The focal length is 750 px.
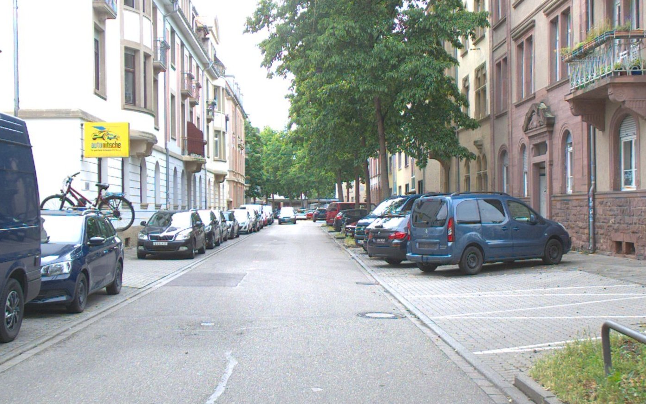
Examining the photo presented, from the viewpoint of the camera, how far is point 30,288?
29.9 feet

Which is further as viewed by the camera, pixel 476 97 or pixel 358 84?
pixel 476 97

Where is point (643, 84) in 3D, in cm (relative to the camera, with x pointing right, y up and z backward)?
(777, 272, -1815)

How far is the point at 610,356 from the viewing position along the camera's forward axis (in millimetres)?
6649

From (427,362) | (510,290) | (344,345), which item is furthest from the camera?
(510,290)

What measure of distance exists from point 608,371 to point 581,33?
18116mm

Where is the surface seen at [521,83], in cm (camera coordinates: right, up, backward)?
(759, 429, -2863)

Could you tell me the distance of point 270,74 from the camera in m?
33.0

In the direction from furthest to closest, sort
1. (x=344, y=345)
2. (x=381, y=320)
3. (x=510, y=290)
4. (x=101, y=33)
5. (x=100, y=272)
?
(x=101, y=33) > (x=510, y=290) > (x=100, y=272) > (x=381, y=320) > (x=344, y=345)

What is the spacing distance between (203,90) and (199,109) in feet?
8.43

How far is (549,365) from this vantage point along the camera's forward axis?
680cm

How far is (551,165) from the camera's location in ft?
81.1

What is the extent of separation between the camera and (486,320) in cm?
1063

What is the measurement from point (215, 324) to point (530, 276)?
8.50 metres

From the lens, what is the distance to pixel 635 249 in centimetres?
1927

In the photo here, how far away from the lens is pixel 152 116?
1160 inches

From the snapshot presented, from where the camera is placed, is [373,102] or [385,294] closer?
[385,294]

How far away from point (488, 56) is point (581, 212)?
1309 centimetres

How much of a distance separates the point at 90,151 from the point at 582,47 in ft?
46.9

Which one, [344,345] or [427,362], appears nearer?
[427,362]

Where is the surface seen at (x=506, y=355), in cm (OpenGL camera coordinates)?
(200, -159, -816)

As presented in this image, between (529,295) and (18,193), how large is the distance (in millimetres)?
8629

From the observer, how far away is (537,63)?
2605 centimetres
